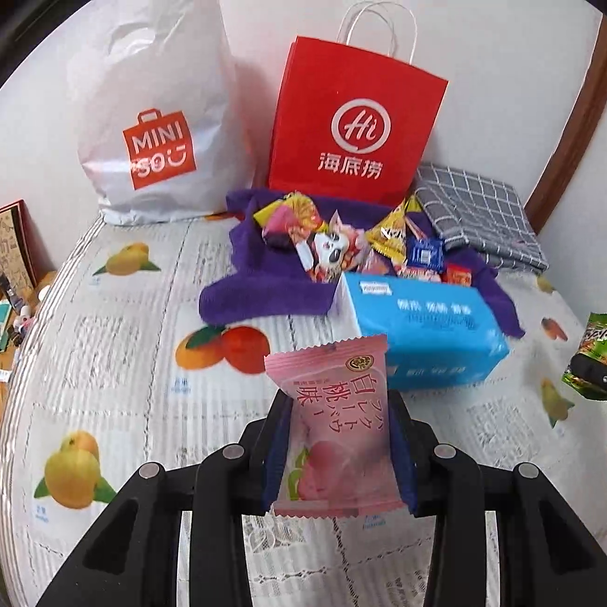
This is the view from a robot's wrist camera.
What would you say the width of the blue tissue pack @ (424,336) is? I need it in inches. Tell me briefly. It's about 3.8 inches across.
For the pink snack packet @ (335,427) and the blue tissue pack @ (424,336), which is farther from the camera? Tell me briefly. The blue tissue pack is the more distant one.
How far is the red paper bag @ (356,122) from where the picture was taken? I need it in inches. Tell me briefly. About 12.6 inches.
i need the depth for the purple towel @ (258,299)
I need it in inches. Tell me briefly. Close to 9.7 inches.
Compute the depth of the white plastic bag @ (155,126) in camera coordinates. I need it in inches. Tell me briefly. It's about 8.9 inches away.
